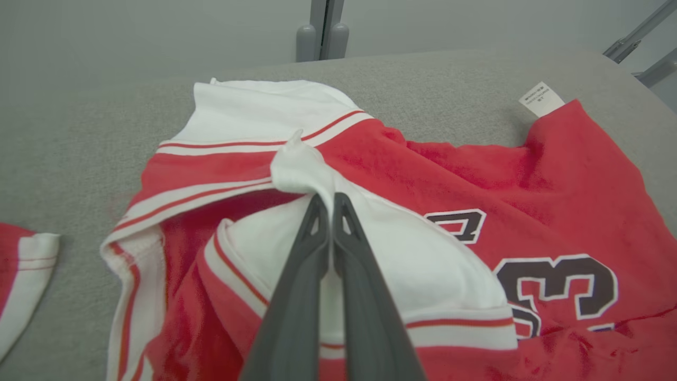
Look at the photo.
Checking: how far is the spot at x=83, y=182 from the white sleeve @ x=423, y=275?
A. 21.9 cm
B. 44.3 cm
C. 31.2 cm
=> A
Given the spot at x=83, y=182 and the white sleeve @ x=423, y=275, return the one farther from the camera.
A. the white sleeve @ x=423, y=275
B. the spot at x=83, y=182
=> B
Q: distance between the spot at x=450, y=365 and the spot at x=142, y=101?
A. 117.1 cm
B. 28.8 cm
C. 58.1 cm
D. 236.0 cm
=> B
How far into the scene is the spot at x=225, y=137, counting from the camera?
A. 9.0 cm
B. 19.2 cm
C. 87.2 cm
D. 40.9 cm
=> B
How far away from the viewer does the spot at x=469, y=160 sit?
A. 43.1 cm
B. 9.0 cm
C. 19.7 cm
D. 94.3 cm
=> C
